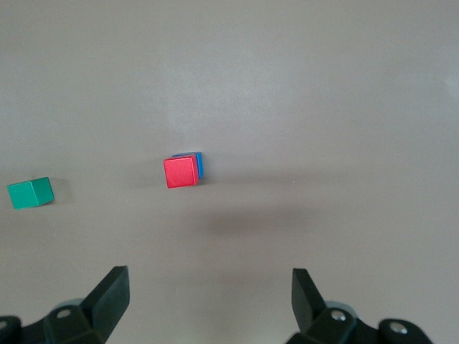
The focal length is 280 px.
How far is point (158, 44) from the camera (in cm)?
52.4
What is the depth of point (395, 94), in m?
0.53
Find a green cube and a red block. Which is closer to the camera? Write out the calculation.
Green cube: pixel (29, 193), depth ≈ 52.9 cm
Red block: pixel (181, 168), depth ≈ 46.2 cm
Comparison: 46.2 < 52.9
Closer to the camera: red block
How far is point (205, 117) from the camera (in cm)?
54.5
